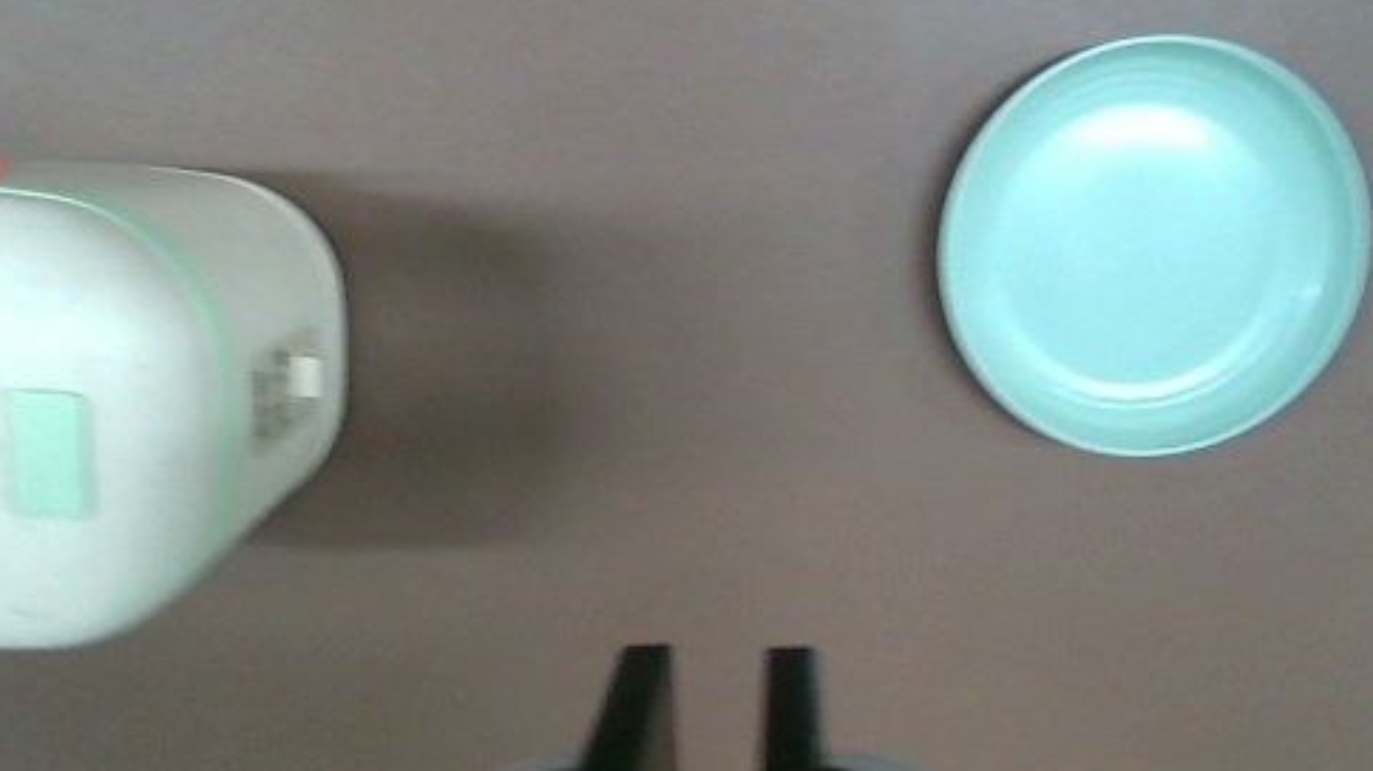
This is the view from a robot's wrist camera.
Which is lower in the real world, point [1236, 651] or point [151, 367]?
point [1236, 651]

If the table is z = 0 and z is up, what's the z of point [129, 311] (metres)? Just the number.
0.171

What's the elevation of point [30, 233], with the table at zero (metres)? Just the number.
0.172

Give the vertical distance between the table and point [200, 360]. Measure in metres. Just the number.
0.156

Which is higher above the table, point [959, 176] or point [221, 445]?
point [221, 445]

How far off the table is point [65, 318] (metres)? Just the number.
0.178

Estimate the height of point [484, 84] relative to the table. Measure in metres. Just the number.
0.000

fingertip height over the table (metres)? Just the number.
0.381

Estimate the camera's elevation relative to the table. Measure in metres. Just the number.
0.524

